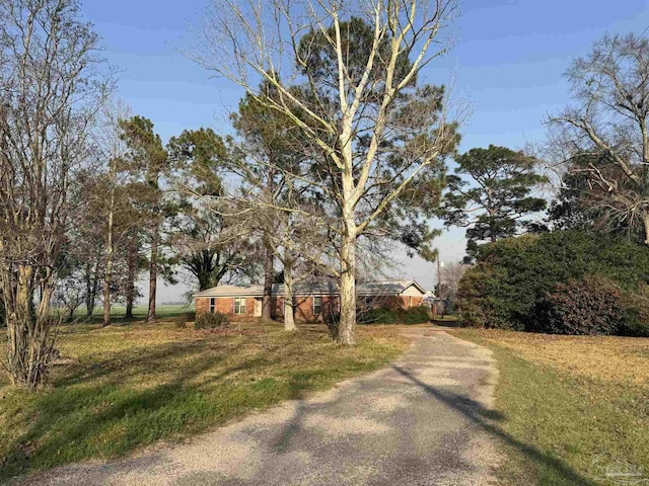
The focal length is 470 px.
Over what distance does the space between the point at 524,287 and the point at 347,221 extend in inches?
525

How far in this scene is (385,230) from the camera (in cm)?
1741

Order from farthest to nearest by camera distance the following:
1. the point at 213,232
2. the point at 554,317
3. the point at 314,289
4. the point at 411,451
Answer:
the point at 314,289 > the point at 213,232 > the point at 554,317 > the point at 411,451

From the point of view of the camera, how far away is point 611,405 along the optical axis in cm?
713

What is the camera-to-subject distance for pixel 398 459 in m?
4.48

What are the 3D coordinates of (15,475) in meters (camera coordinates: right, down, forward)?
(-2.73, 2.06, 4.15)

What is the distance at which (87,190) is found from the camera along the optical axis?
827 cm

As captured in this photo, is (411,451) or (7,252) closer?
(411,451)

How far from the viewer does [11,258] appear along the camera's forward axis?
6895mm

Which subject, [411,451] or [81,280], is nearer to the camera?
[411,451]

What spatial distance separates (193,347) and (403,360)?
685 cm

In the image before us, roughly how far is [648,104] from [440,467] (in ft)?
88.8

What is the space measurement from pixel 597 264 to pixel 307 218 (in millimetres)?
14848

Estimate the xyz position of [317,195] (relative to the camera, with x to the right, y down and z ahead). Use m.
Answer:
(-0.32, -2.31, 22.98)

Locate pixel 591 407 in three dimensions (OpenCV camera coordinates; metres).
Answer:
(3.97, 2.45, 6.97)

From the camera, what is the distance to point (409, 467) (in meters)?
4.27

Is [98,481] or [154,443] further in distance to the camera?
[154,443]

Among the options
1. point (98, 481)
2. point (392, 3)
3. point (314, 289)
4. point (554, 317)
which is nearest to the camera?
point (98, 481)

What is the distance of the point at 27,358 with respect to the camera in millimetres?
7293

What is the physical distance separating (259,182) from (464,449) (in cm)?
1494

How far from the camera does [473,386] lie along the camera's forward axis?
833cm

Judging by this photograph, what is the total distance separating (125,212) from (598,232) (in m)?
26.7

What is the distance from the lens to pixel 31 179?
7.22 m
